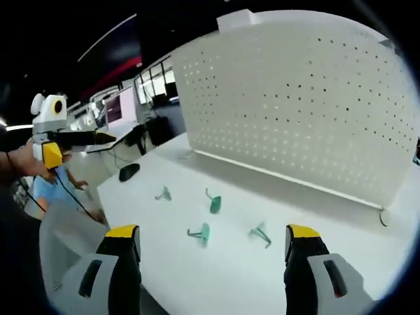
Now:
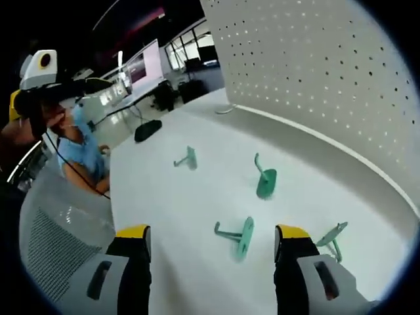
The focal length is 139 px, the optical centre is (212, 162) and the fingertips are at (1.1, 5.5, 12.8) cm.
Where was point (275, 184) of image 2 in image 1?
[220, 204]
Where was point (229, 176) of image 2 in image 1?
[192, 203]
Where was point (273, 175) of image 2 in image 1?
[219, 200]
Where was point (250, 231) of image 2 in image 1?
[208, 230]
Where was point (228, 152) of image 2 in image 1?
[190, 188]
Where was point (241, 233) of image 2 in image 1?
[201, 232]
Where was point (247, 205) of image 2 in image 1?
[204, 217]
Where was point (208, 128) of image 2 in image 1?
[176, 170]
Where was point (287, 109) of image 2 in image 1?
[236, 154]
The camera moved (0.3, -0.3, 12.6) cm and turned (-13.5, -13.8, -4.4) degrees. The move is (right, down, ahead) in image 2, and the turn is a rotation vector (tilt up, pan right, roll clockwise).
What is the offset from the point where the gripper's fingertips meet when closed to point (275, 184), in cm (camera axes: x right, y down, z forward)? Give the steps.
In image 1: (220, 204)
Lens distortion: too large to triangulate
Estimated depth ≈ 16.2 cm
Right of the camera ≈ 7.9 cm
Down from the camera ≈ 2.7 cm
Offset = (right, down, depth) − fingertips = (7.9, 2.7, 16.2) − (1.1, 5.5, 12.8) = (6.8, -2.8, 3.4) cm
Between the fingers? no
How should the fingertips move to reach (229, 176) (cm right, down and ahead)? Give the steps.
In image 1: (192, 203)
Lens distortion: small
With the camera's turn undone = (192, 203) rotated by (13.5, 13.8, 4.4) degrees = (224, 169)
Disparity in y = 169 − 176 = -7 px, too small to triangulate
Estimated depth ≈ 20.0 cm
Right of the camera = (x − centre x) × depth ÷ focal length = (229 − 212) × 20.0 ÷ 139 = 2.4 cm
Down from the camera = (y − centre y) × depth ÷ focal length = (176 − 162) × 20.0 ÷ 139 = 2.0 cm
Offset = (right, down, depth) − fingertips = (2.4, 2.0, 20.0) − (1.1, 5.5, 12.8) = (1.3, -3.5, 7.2) cm
Between the fingers? no
